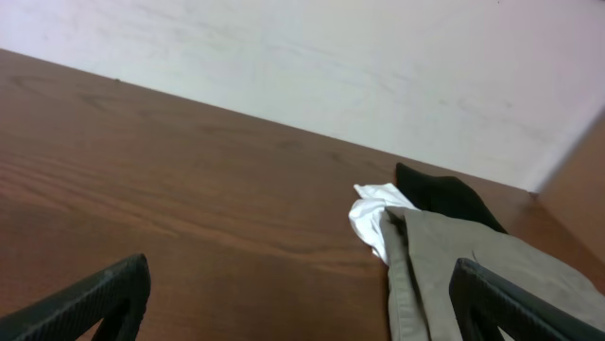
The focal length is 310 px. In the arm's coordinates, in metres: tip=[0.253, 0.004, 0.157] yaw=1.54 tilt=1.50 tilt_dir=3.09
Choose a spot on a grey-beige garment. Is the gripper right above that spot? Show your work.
Grey-beige garment: at (446, 240)
Going straight down, the gripper lands: below the image
Gap right in the image: about 0.186 m
Gap up in the image: about 0.186 m
Image right, in the arm's axes = (cos(yaw), sin(yaw)) = (cos(1.54), sin(1.54)) = (0.031, 1.000)
Image up, in the arm's axes = (-sin(yaw), cos(yaw)) = (-1.000, 0.031)
Move = gap right * image right + gap up * image up = 0.186 * (0.031, 1.000) + 0.186 * (-1.000, 0.031) = (-0.180, 0.192) m
Target = tip + move = (0.253, 0.004) + (-0.180, 0.192) = (0.073, 0.196) m
Length of the move = sqrt((-0.180)^2 + 0.192^2) = 0.263 m
Lined up (within 0.02 m)? 0.263 >= 0.02, so no
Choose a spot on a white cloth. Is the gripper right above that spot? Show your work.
White cloth: at (381, 195)
Going straight down, the gripper lands: below the image
Gap right in the image: about 0.160 m
Gap up in the image: about 0.323 m
Image right, in the arm's axes = (cos(yaw), sin(yaw)) = (cos(1.54), sin(1.54)) = (0.031, 1.000)
Image up, in the arm's axes = (-sin(yaw), cos(yaw)) = (-1.000, 0.031)
Move = gap right * image right + gap up * image up = 0.160 * (0.031, 1.000) + 0.323 * (-1.000, 0.031) = (-0.318, 0.170) m
Target = tip + move = (0.253, 0.004) + (-0.318, 0.170) = (-0.065, 0.174) m
Length of the move = sqrt((-0.318)^2 + 0.170^2) = 0.361 m
Lined up (within 0.02 m)? 0.361 >= 0.02, so no
